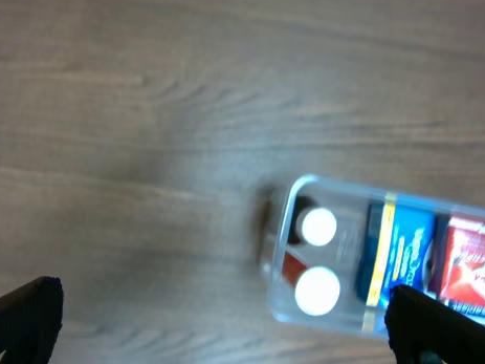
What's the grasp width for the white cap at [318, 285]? 4cm
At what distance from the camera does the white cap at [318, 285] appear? 26cm or so.
